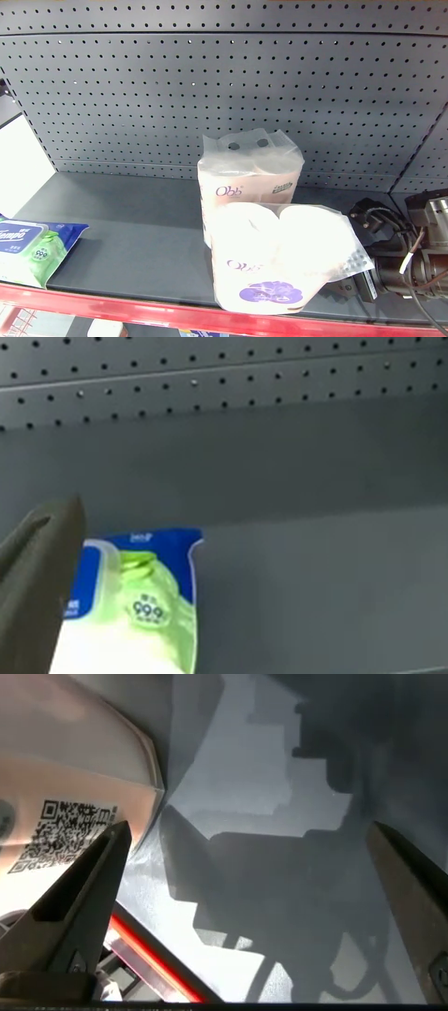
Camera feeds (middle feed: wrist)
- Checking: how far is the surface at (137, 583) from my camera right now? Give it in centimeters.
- 34.7 centimeters.
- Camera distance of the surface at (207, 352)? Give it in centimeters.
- 53.8 centimeters.
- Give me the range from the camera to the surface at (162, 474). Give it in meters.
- 0.508 meters.
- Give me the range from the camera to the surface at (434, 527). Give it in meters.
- 0.441 meters.
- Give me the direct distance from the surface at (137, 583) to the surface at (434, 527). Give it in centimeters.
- 23.4 centimeters.
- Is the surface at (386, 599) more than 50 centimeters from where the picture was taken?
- No.
